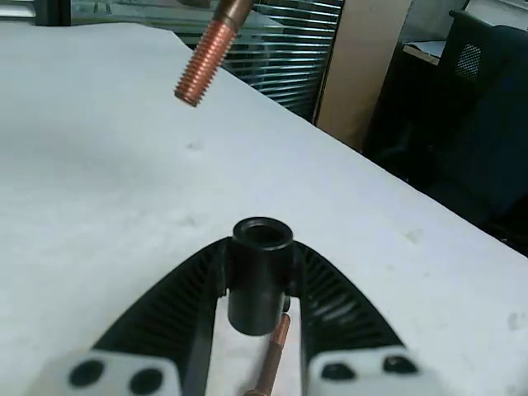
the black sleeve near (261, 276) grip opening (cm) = 2
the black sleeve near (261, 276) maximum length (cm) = 4
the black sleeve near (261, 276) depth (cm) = 12
